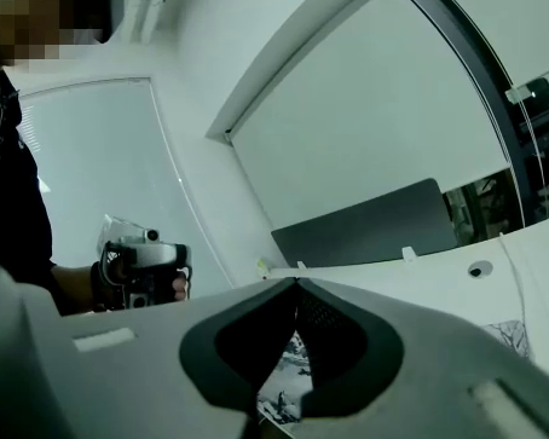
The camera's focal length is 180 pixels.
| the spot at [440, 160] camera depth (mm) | 471 |
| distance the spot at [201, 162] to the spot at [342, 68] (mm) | 1004 |
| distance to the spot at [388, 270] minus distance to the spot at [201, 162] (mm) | -592 |
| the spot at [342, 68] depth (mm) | 556 |
